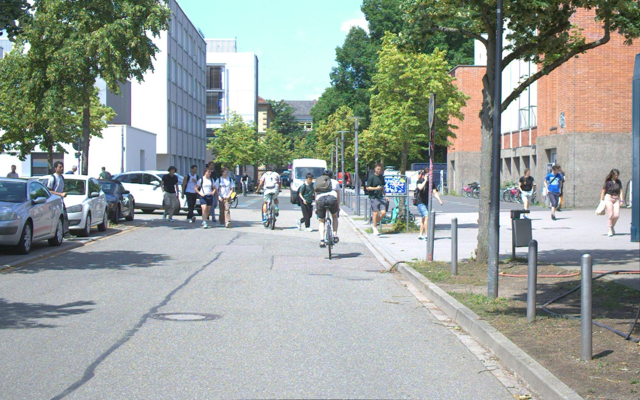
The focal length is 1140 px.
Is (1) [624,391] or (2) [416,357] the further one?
(2) [416,357]

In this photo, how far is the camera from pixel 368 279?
58.0 ft

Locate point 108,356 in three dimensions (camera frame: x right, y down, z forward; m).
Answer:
(-1.78, 1.36, 9.72)

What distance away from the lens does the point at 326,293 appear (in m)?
15.1

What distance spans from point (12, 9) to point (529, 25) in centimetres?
897

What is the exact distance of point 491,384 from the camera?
8524 millimetres

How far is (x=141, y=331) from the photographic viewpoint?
36.8 feet

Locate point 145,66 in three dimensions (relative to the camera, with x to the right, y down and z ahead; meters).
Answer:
(-4.87, -3.64, 32.22)

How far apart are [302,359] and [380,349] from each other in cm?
85

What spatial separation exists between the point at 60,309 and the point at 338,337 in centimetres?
373

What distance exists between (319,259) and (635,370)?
13.6 metres

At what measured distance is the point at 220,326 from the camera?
11.7 meters

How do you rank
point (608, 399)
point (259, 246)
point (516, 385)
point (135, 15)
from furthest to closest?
point (135, 15) > point (259, 246) > point (516, 385) > point (608, 399)

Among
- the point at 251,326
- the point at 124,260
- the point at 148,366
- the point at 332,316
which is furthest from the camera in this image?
the point at 124,260

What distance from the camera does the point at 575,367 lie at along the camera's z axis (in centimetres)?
841

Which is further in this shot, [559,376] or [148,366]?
[148,366]

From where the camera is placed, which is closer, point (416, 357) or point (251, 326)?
point (416, 357)

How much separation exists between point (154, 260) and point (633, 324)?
1158cm

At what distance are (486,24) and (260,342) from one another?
9728 mm

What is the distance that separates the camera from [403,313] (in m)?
13.0

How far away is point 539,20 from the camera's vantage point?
18943mm

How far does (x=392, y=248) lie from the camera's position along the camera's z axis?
25.3 meters

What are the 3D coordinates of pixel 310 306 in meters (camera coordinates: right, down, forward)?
(-0.08, 1.30, 13.60)
